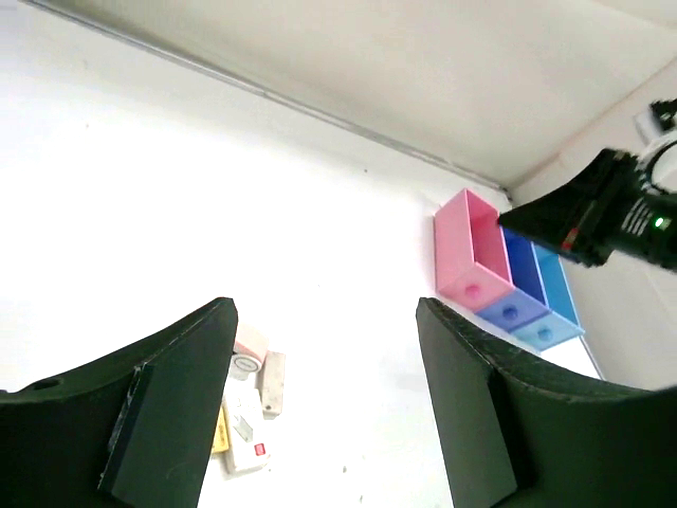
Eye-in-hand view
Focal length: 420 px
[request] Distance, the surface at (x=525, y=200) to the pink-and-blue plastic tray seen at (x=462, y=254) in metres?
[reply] 0.491 metres
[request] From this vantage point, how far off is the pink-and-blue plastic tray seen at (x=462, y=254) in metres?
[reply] 0.557 metres
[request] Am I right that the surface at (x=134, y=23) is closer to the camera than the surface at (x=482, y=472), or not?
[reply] no
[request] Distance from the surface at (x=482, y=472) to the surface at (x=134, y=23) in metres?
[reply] 0.623 metres
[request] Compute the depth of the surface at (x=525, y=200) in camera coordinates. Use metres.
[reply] 0.952 metres
